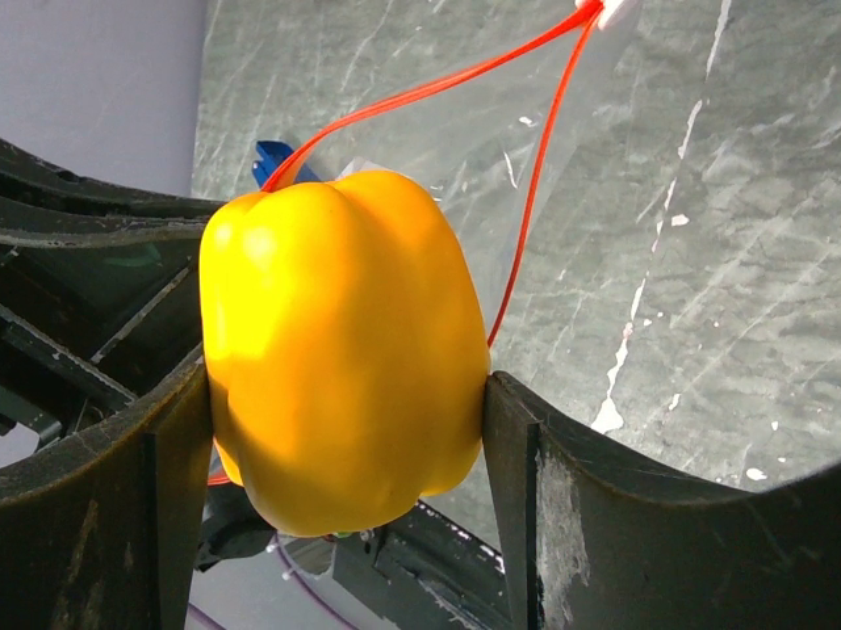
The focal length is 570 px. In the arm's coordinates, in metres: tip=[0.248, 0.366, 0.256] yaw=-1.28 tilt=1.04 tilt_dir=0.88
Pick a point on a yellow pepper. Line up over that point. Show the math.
Yellow pepper: pixel (335, 348)
Where the gripper would land: (662, 323)
Error right in the image ≈ 0.023 m (measured in the arm's xy plane; from this camera angle, the point appears left of the landing spot)
Error up in the image ≈ 0.014 m (measured in the arm's xy plane; from this camera angle, the point appears below the landing spot)
Image right, in the arm's axes = (cos(yaw), sin(yaw)) = (cos(-1.28), sin(-1.28)) = (0.287, -0.958)
Image up, in the arm's axes = (-sin(yaw), cos(yaw)) = (0.958, 0.287)
Move = error right × image right + error up × image up = 0.023 × (0.287, -0.958) + 0.014 × (0.958, 0.287) = (0.020, -0.018) m
Target = tip + move = (0.248, 0.366) + (0.020, -0.018) = (0.268, 0.348) m
Length of the move = √(0.020² + (-0.018)²) = 0.027 m
Lined up already (within 0.02 m)? 0.027 ≥ 0.02, so no
